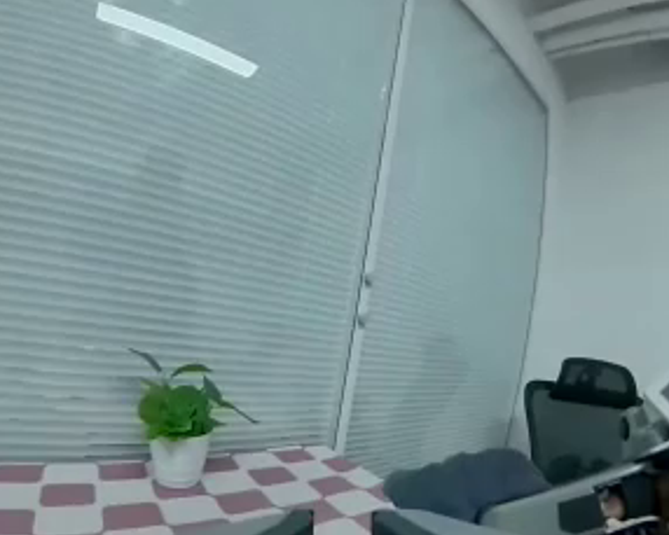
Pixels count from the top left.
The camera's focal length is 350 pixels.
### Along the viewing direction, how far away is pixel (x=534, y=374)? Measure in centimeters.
About 154.5 centimeters.

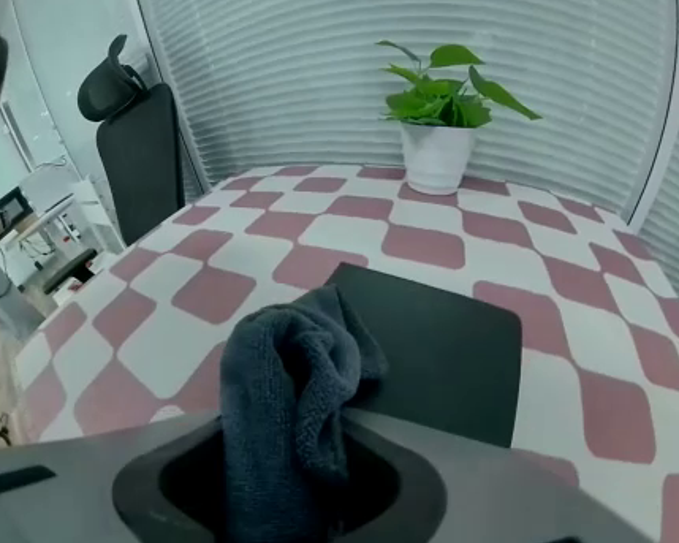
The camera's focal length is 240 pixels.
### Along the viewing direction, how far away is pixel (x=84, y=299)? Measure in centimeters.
About 20.2 centimeters.

